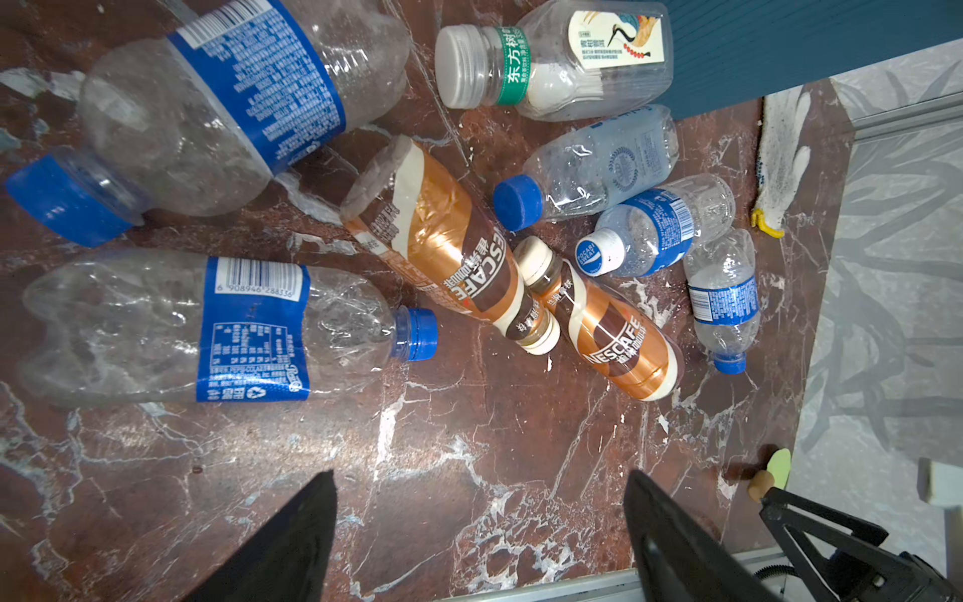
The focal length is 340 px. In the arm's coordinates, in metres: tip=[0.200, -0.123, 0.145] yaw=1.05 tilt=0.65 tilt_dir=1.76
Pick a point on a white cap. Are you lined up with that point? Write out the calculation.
White cap: at (600, 249)
Where the gripper would land if it went straight down: (365, 374)
Gap right in the picture ~ 0.157 m
Gap up in the picture ~ 0.076 m
Picture right, in the arm's axes = (cos(yaw), sin(yaw)) = (cos(1.05), sin(1.05)) = (0.498, 0.867)
Picture up, in the arm's axes = (-sin(yaw), cos(yaw)) = (-0.867, 0.498)
Move = gap right * picture right + gap up * picture up = 0.157 * (0.498, 0.867) + 0.076 * (-0.867, 0.498) = (0.012, 0.174) m
New position = tip + move = (0.200, -0.123) + (0.012, 0.174) = (0.212, 0.051) m
Distance to move = sqrt(0.012**2 + 0.174**2) = 0.174 m
Lined up (within 0.02 m)? 0.174 >= 0.02, so no
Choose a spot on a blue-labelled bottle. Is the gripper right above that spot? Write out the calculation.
Blue-labelled bottle: at (208, 105)
Where the gripper would land if it went straight down: (365, 374)
Gap right in the picture ~ -0.066 m
Gap up in the picture ~ 0.115 m
Picture right, in the arm's axes = (cos(yaw), sin(yaw)) = (cos(1.05), sin(1.05)) = (0.498, 0.867)
Picture up, in the arm's axes = (-sin(yaw), cos(yaw)) = (-0.867, 0.498)
Move = gap right * picture right + gap up * picture up = -0.066 * (0.498, 0.867) + 0.115 * (-0.867, 0.498) = (-0.133, 0.000) m
New position = tip + move = (0.200, -0.123) + (-0.133, 0.000) = (0.067, -0.123) m
Distance to move = sqrt((-0.133)**2 + 0.000**2) = 0.133 m
Lined up (within 0.02 m)? 0.133 >= 0.02, so no
